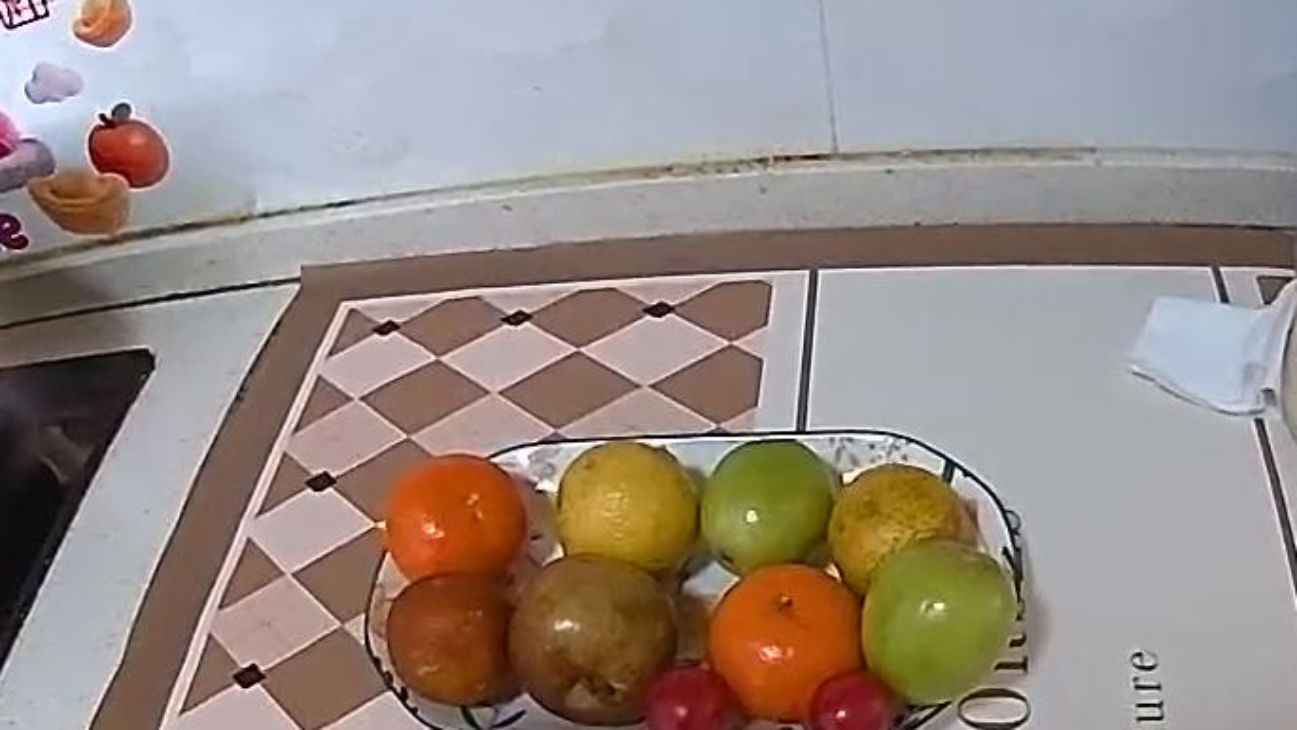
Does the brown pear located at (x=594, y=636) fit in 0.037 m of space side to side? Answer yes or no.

No

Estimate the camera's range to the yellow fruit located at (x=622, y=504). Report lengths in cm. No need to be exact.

46 cm

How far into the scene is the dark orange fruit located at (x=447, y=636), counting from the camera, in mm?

434 mm

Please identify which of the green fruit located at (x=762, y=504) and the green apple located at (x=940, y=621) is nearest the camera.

The green apple

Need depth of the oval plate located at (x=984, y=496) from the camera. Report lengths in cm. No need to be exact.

49 cm

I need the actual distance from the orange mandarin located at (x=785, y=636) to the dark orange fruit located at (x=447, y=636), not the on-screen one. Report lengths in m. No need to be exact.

0.13 m

